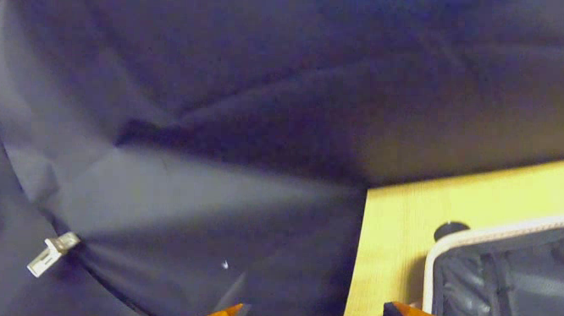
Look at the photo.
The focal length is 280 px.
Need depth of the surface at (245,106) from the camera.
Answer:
0.294 meters
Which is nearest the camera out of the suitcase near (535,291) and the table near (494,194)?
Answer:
the suitcase
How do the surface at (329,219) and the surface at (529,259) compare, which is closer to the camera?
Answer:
the surface at (529,259)
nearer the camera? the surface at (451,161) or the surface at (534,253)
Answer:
the surface at (534,253)
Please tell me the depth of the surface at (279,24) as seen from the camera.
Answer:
0.212 meters
